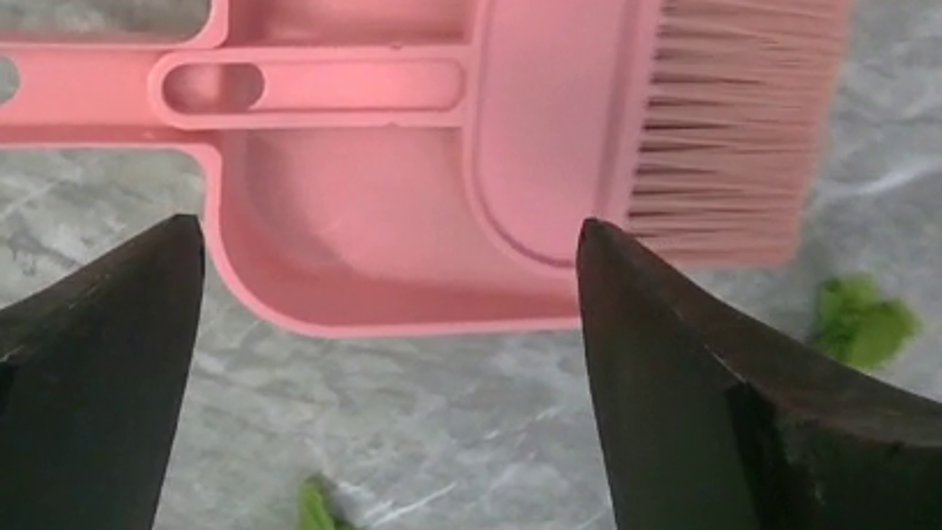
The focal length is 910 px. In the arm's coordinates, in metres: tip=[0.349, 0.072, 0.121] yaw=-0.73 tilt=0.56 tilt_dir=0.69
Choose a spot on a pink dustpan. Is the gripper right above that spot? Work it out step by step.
Pink dustpan: at (404, 100)
Where the gripper would land: (369, 96)
Error right in the image ≈ 0.008 m
Error up in the image ≈ -0.002 m
Image right, in the arm's axes = (cos(yaw), sin(yaw)) = (cos(-0.73), sin(-0.73)) = (0.745, -0.667)
Image up, in the arm's axes = (-sin(yaw), cos(yaw)) = (0.667, 0.745)
Move = error right * image right + error up * image up = 0.008 * (0.745, -0.667) + (-0.002) * (0.667, 0.745) = (0.005, -0.007) m
Target = tip + move = (0.349, 0.072) + (0.005, -0.007) = (0.354, 0.065) m
Length of the move = sqrt(0.005^2 + (-0.007)^2) = 0.009 m
Lined up (within 0.02 m)? 0.009 < 0.02, so yes
